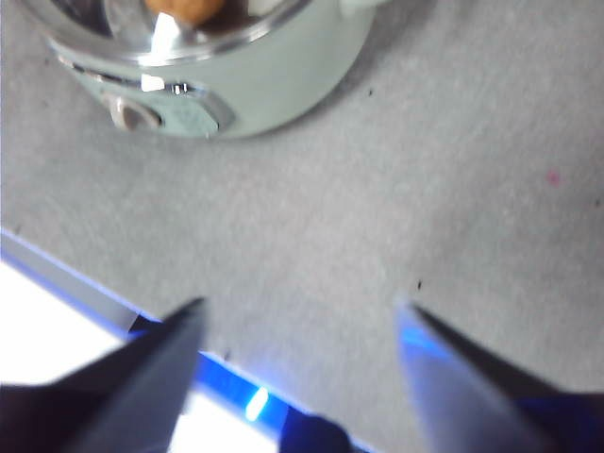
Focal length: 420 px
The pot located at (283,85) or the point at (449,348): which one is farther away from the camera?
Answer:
The pot located at (283,85)
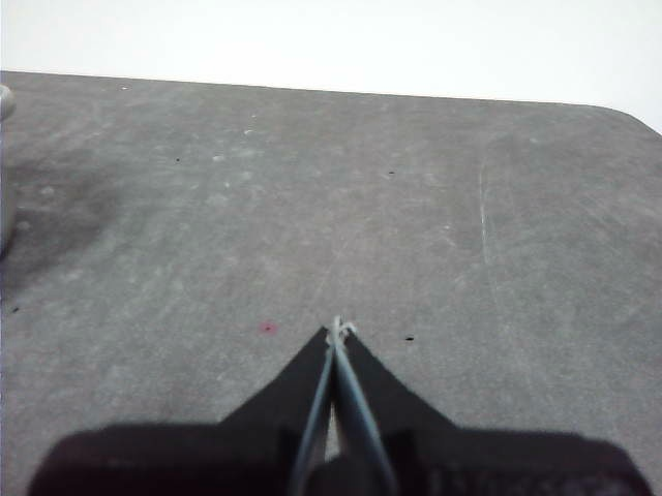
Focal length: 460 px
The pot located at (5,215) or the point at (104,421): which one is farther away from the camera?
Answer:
The pot located at (5,215)
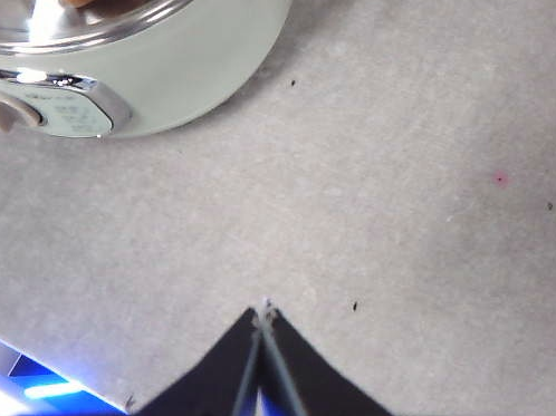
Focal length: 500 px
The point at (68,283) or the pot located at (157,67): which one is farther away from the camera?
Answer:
The point at (68,283)
